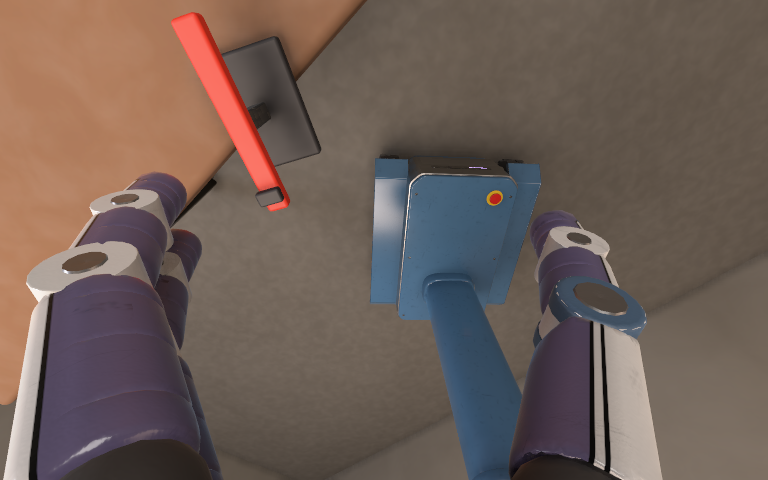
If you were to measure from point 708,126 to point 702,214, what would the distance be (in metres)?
0.389

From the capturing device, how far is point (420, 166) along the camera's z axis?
0.962 m

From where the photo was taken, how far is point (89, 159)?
0.314 metres

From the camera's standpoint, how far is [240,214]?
1227mm

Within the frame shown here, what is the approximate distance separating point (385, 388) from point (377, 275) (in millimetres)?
990

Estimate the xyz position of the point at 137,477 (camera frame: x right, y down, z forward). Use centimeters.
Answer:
(-2.7, 2.6, 3.5)

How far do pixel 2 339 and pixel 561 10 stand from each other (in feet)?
4.589

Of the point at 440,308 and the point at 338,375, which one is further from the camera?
the point at 338,375

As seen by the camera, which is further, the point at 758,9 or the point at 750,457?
the point at 750,457

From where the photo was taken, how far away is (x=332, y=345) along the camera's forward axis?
5.339 ft

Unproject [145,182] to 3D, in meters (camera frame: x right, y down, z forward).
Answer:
(-0.077, -0.019, 0.104)

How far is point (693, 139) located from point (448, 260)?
1005mm

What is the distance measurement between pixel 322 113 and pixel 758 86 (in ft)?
4.771

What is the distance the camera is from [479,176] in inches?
36.21

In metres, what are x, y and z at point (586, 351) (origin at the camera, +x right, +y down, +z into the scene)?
(0.041, 0.023, 0.065)

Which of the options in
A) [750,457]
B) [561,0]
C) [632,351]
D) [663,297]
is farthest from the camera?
[663,297]

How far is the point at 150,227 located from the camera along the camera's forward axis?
0.280 feet

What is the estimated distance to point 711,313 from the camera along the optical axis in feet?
4.715

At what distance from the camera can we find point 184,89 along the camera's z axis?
286 mm

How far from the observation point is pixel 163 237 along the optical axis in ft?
0.294

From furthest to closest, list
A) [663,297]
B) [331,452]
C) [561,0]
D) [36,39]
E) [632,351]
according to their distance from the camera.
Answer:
[331,452]
[663,297]
[561,0]
[36,39]
[632,351]

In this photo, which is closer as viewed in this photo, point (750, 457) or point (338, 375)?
point (750, 457)

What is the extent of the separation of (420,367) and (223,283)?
108.7cm
